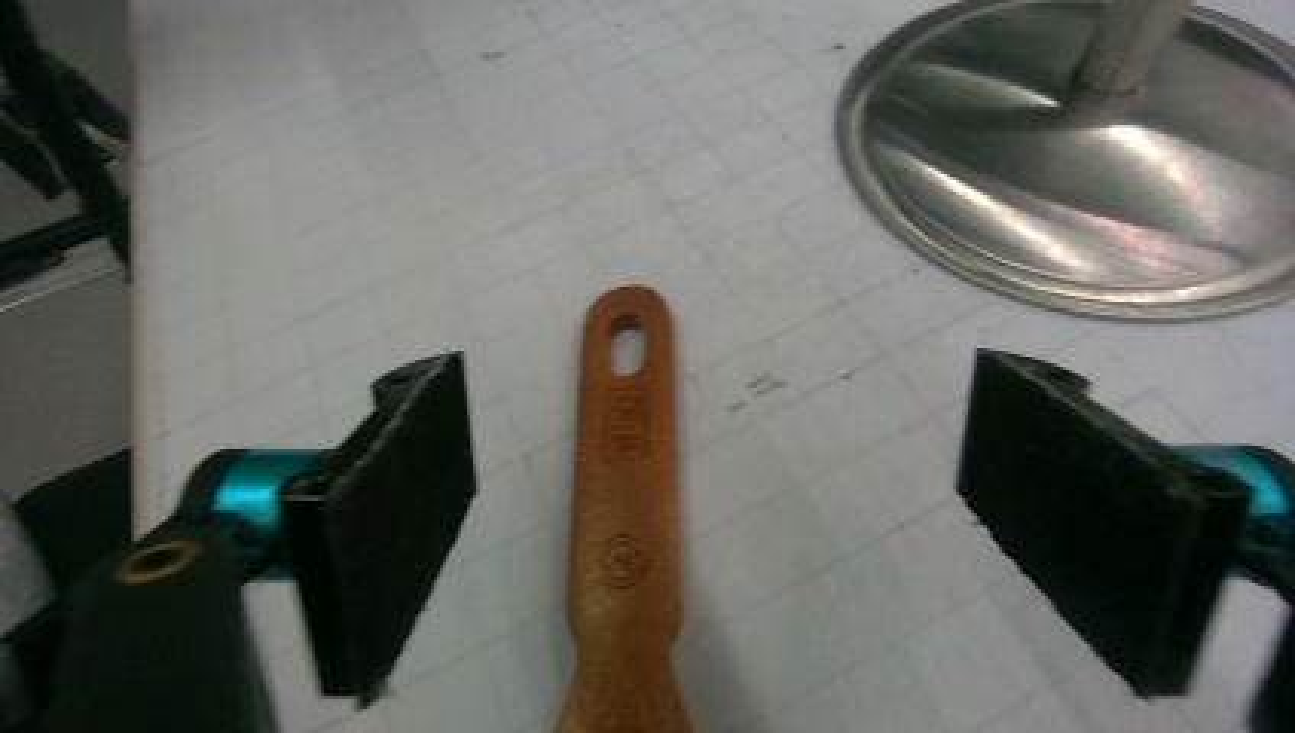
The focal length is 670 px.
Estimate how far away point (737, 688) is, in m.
0.14
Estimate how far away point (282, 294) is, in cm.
21.5
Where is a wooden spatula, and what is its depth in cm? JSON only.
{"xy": [627, 505], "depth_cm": 15.0}
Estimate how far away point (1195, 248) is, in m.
0.17
